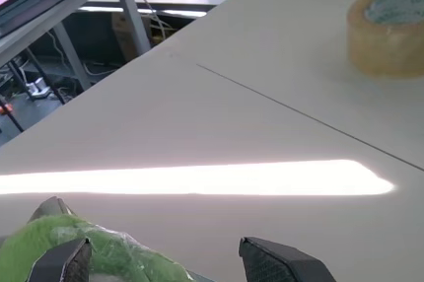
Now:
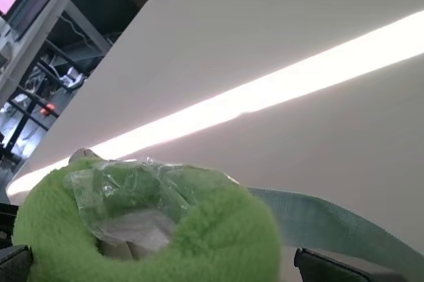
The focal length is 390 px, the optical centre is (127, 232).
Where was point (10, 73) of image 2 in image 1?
out of view
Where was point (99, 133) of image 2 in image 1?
[57, 161]
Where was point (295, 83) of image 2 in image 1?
[241, 182]
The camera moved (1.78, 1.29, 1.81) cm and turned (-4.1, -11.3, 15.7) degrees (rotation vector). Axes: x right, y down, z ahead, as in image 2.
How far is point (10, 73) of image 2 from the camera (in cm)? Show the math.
Match in image 1: out of view, so can't triangulate
Depth ≈ 113.8 cm
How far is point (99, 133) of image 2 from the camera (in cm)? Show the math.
Match in image 1: (57, 161)
Lens distortion: small
With the camera's turn undone = (57, 161) rotated by (4.1, 11.3, -15.7) degrees = (113, 145)
Shift in x = 113 − 99 = 14 px
Pixels from centre = 113 − 127 = -14 px
Depth = (focal length × move right − pixels from centre × move ahead) ÷ shift = (390 × 1.78 − (-14) × 1.81) ÷ 14 = (694.2 − (-25.34)) ÷ 14 = 719.54 ÷ 14 = 51.4 cm
